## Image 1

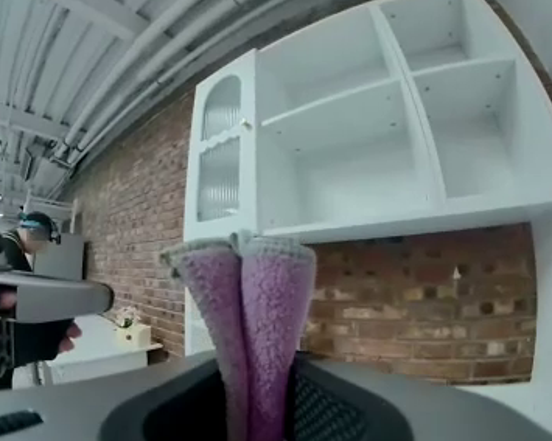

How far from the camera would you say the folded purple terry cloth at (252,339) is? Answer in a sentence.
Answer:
The folded purple terry cloth at (252,339) is at a depth of 3.2 inches.
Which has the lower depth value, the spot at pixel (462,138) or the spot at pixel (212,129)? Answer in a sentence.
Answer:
The spot at pixel (462,138) and the spot at pixel (212,129) differ in depth, and the closer of them is the spot at pixel (462,138).
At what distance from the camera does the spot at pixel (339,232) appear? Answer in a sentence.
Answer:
The z-distance from the camera to the spot at pixel (339,232) is 22.5 inches.
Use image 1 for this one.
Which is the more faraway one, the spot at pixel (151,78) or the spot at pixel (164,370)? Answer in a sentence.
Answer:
Of the two, the spot at pixel (151,78) and the spot at pixel (164,370), the farther is the spot at pixel (151,78).
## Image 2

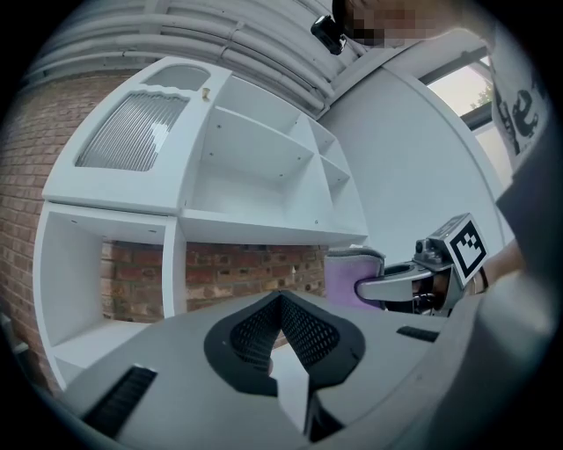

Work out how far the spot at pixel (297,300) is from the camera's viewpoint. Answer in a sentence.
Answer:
The distance from the camera to the spot at pixel (297,300) comes out to 3.6 inches.
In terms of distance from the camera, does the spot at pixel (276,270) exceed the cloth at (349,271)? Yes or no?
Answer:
Yes.
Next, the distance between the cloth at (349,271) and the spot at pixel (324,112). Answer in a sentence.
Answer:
The segment joining the cloth at (349,271) and the spot at pixel (324,112) has a length of 61.7 inches.
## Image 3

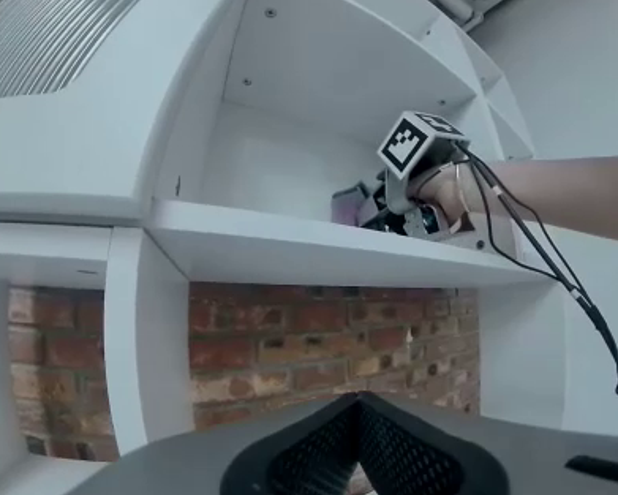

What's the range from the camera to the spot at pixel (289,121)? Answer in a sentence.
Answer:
The z-distance from the camera to the spot at pixel (289,121) is 17.8 inches.
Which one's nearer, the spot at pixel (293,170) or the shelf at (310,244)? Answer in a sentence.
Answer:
Of the spot at pixel (293,170) and the shelf at (310,244), the camera is closer to the shelf at (310,244).
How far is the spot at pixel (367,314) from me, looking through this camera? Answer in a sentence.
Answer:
The scene depth at the spot at pixel (367,314) is 20.2 inches.
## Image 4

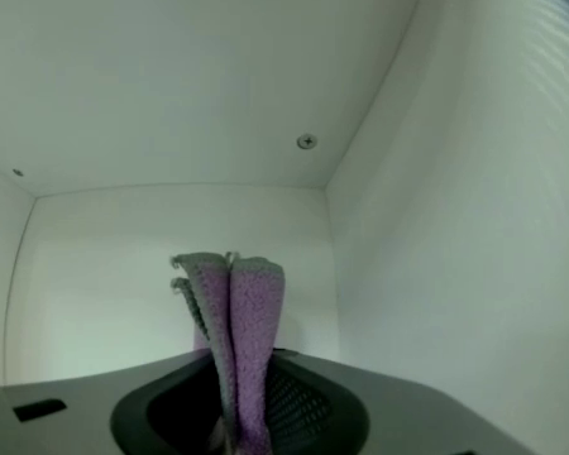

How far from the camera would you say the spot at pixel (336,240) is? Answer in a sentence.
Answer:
Seen from the camera, the spot at pixel (336,240) lies at a depth of 6.6 inches.
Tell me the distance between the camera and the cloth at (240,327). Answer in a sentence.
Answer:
The range from the camera to the cloth at (240,327) is 3.3 inches.
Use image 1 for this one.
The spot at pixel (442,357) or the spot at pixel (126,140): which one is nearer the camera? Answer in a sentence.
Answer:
Comparing the spot at pixel (442,357) with the spot at pixel (126,140), the nearer to the camera is the spot at pixel (442,357).
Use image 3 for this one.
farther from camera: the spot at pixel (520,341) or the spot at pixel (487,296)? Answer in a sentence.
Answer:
Comparing the spot at pixel (487,296) and the spot at pixel (520,341), the more distant object is the spot at pixel (487,296).
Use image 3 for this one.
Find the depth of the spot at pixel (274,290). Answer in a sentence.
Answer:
The spot at pixel (274,290) has a depth from the camera of 17.5 inches.
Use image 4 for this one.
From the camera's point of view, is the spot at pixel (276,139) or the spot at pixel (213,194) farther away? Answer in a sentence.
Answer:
Ranking the spot at pixel (213,194) and the spot at pixel (276,139) by depth, the farther comes out as the spot at pixel (213,194).
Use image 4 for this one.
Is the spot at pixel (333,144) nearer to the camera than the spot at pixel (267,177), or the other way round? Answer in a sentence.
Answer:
When the spot at pixel (267,177) and the spot at pixel (333,144) are compared by distance to the camera, the closer is the spot at pixel (333,144).
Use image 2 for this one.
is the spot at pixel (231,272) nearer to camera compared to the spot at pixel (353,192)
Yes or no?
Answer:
Yes.
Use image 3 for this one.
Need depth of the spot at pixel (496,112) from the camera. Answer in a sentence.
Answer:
The distance from the camera to the spot at pixel (496,112) comes out to 13.9 inches.
